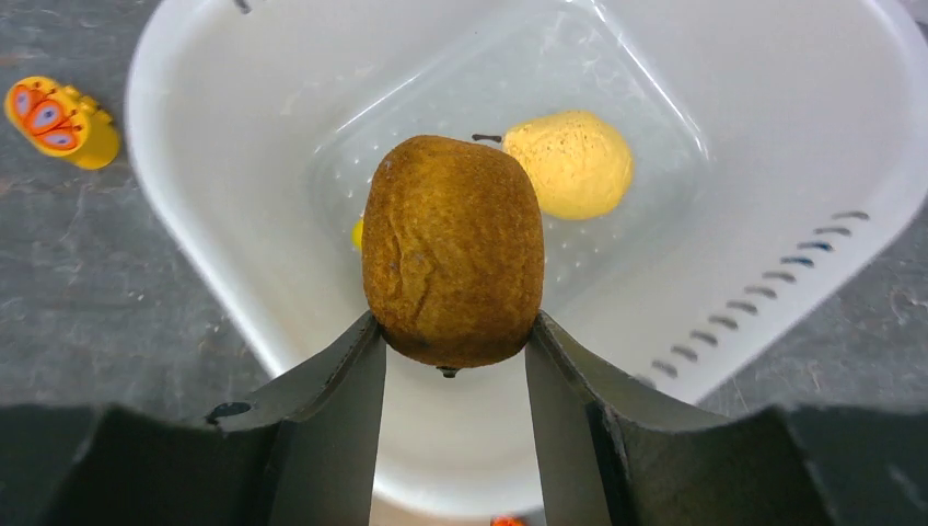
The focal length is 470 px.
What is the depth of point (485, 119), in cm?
36.2
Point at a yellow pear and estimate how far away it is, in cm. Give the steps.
Position in the image: (569, 162)
Opposite edges: (531, 120), (615, 208)
Size in the image = sqrt((615 - 531)^2 + (208 - 120)^2) = 122 px
Physical size ≈ 8.0 cm
Distance from the camera = focal length * physical size / size in the image = 470 * 8.0 / 122 = 30.8 cm
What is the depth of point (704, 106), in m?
0.345
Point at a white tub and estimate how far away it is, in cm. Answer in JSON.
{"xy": [209, 263], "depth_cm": 20.8}
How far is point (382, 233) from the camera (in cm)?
12.5
